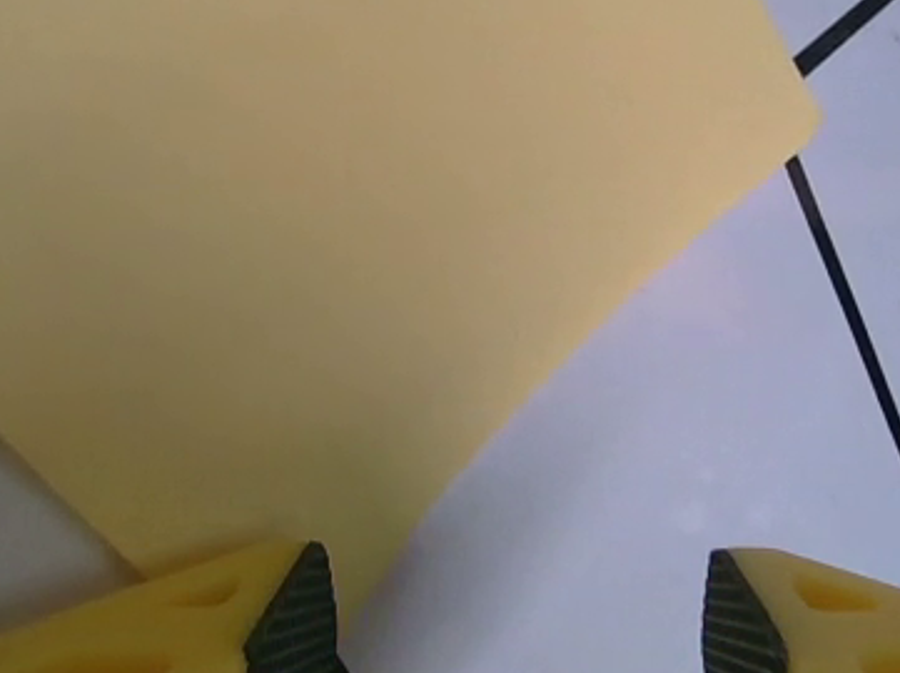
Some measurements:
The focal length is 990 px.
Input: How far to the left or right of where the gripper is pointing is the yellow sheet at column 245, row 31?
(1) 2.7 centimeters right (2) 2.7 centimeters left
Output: 2
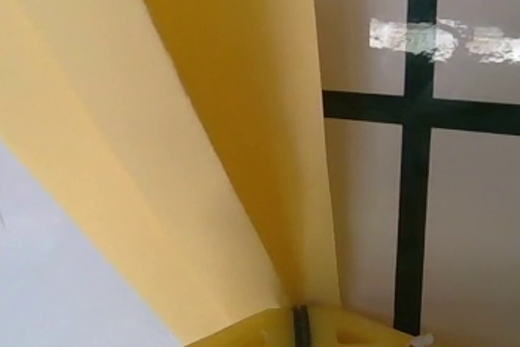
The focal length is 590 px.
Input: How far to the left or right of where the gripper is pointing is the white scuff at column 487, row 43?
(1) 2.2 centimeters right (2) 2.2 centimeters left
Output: 1
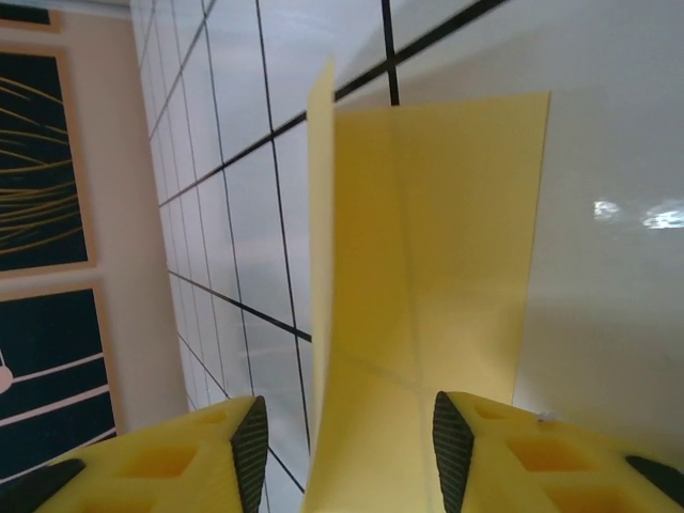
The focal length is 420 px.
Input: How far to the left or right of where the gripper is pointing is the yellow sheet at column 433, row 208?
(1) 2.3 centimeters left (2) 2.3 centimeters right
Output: 2
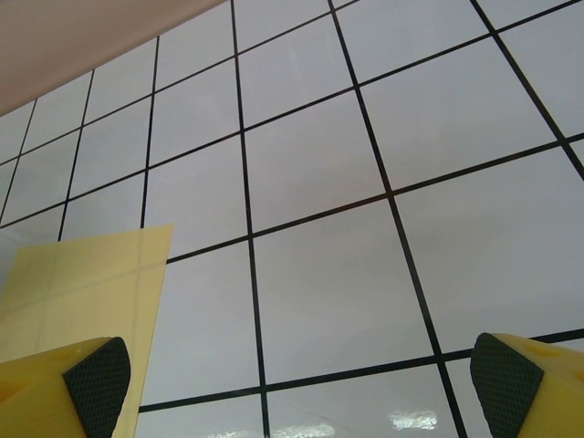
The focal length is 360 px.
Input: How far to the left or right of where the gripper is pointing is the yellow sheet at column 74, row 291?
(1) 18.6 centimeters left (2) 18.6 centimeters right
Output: 1
